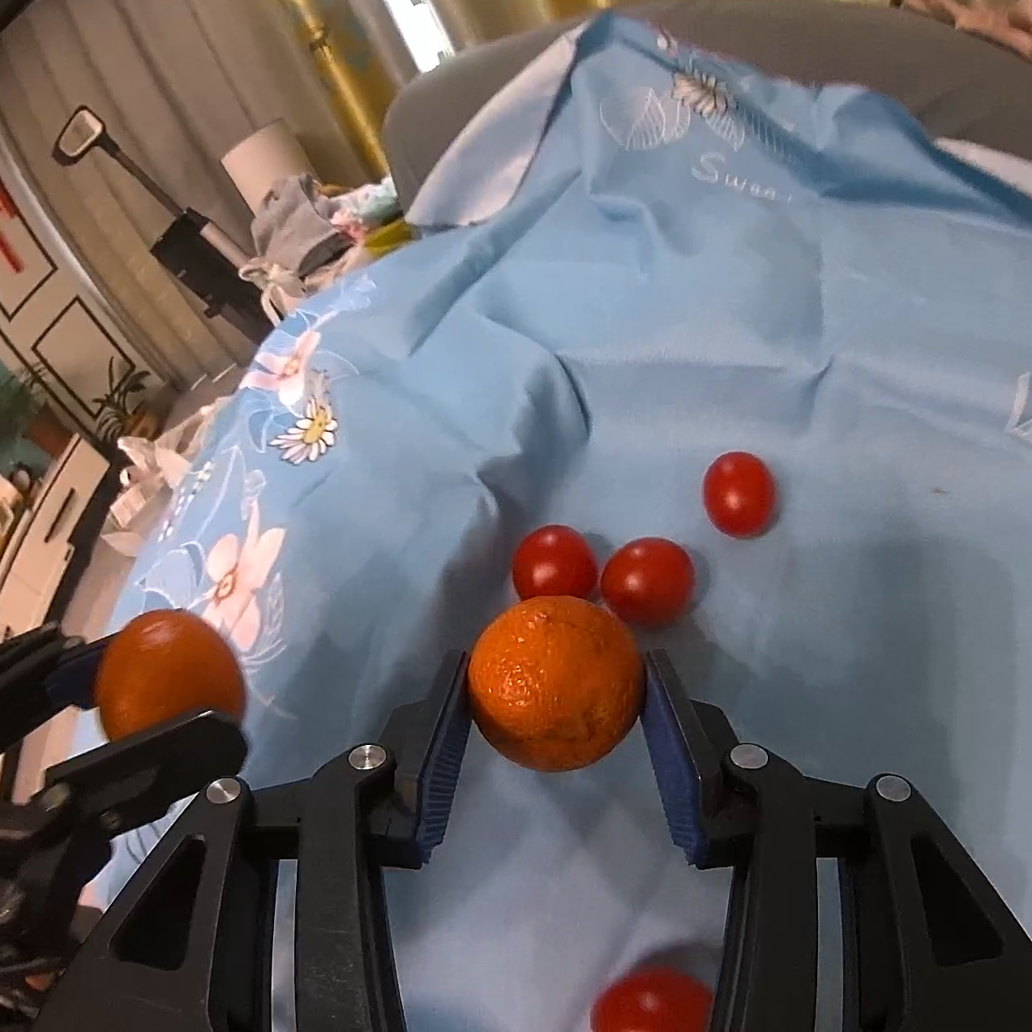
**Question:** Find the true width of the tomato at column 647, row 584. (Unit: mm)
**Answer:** 28 millimetres

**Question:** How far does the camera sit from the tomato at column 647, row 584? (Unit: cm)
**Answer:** 14.6 centimetres

